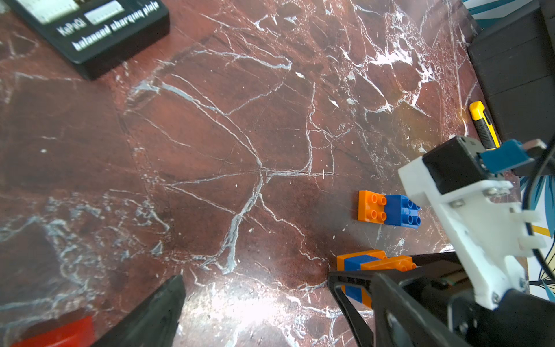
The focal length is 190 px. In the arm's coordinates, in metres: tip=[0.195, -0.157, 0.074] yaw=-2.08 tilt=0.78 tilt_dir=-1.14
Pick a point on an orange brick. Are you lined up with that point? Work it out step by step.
Orange brick: pixel (373, 201)
Going straight down, the gripper lands at: (234, 253)
Offset right in the image: about 0.147 m
Offset up in the image: about 0.036 m
Image right, in the arm's axes = (cos(yaw), sin(yaw)) = (cos(-2.08), sin(-2.08)) = (-0.487, -0.873)
Image up, in the arm's axes = (-sin(yaw), cos(yaw)) = (0.873, -0.487)
Move = offset right * image right + offset up * image up = 0.147 * (-0.487, -0.873) + 0.036 * (0.873, -0.487) = (-0.040, -0.146) m
New position = tip + move = (0.195, -0.157) + (-0.040, -0.146) = (0.155, -0.303) m
Distance to move = sqrt((-0.040)^2 + (-0.146)^2) = 0.151 m
Lined up (within 0.02 m)? 0.151 >= 0.02, so no
